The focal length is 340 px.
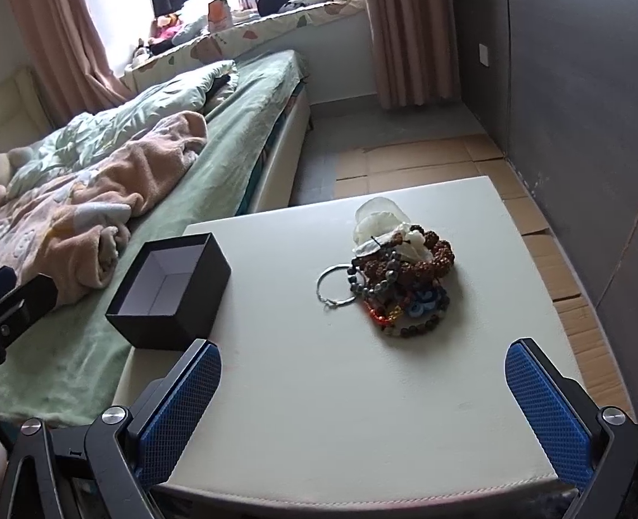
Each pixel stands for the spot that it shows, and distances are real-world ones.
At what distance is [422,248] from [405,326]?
0.258 feet

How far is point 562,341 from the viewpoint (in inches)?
8.77

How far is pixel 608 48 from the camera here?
15.33 inches

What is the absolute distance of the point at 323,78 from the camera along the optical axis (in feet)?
5.492

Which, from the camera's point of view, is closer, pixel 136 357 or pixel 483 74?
pixel 136 357

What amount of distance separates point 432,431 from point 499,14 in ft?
4.138

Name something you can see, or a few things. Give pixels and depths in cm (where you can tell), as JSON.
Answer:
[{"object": "black open box", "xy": [170, 292], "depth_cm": 39.8}, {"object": "cream table", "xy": [356, 390], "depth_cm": 26.1}, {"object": "clear plastic bag", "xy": [381, 211]}, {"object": "thin silver ring bangle", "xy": [337, 286]}]

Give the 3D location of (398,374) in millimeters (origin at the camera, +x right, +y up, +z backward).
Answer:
(61, -93, -260)

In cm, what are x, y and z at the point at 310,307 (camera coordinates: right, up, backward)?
(-0.8, -4.7, -33.6)

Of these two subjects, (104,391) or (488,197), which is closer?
(104,391)

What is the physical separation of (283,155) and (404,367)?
0.947 meters

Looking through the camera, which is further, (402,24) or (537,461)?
(402,24)

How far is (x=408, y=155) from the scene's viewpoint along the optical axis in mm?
1341

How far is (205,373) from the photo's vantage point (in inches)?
3.97

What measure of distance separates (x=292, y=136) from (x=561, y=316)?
1.070 meters

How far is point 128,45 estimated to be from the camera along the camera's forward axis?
1780mm

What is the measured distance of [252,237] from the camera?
1.448ft

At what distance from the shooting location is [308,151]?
1.573 metres
